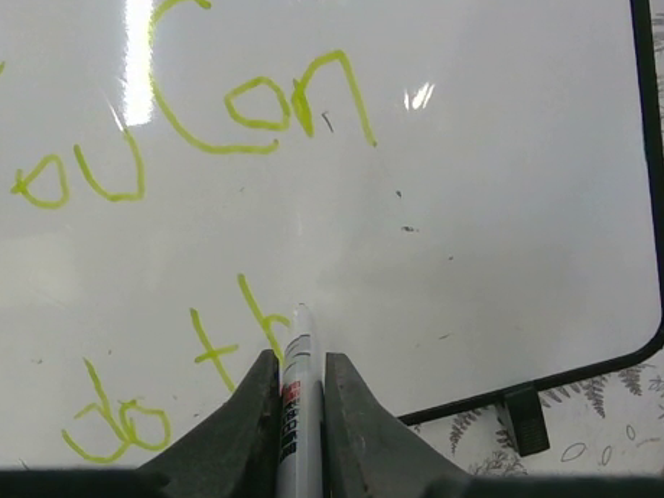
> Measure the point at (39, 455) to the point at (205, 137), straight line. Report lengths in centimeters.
15.3
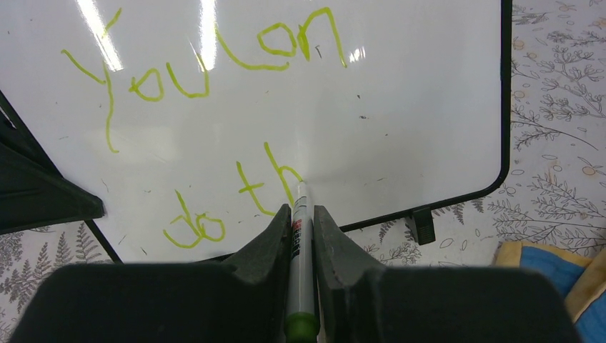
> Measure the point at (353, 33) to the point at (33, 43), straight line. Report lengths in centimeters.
17.5
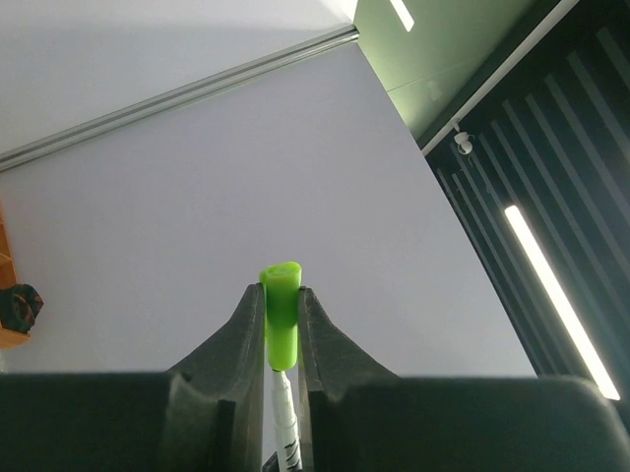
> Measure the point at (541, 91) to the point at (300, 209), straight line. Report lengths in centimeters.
164.3
